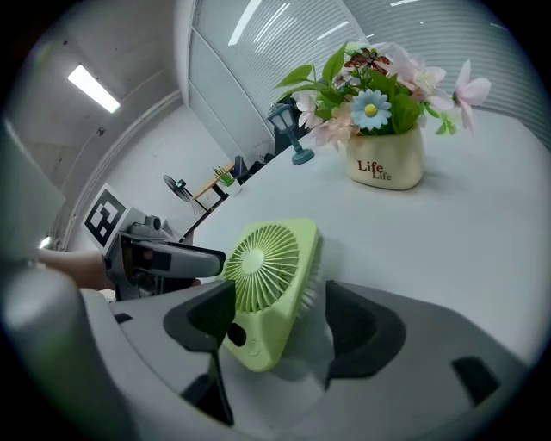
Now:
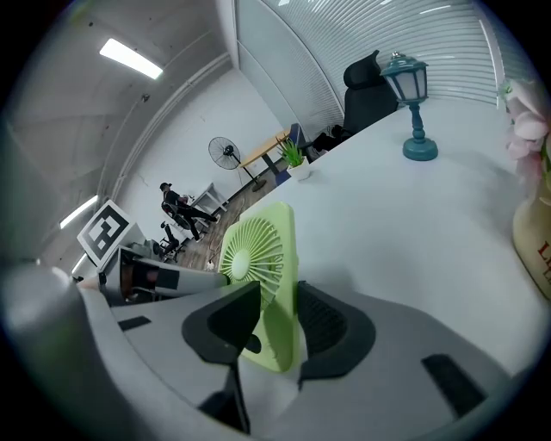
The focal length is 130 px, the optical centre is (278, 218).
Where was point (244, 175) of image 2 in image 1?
[197, 208]
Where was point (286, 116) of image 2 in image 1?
[231, 150]
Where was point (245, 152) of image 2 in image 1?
[197, 186]
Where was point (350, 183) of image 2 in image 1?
[261, 188]
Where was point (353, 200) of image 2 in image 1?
[260, 196]
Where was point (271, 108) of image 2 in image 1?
[218, 143]
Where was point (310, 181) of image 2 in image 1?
[241, 195]
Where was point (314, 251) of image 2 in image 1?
[237, 227]
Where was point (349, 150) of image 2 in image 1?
[266, 170]
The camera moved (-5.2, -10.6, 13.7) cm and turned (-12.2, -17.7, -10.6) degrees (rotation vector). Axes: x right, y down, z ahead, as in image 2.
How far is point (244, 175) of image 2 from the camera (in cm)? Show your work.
In image 1: (197, 208)
Lens distortion: too large to triangulate
Depth ≈ 322.9 cm
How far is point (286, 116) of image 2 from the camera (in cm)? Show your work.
In image 1: (231, 150)
Lens distortion: too large to triangulate
Depth ≈ 207.6 cm
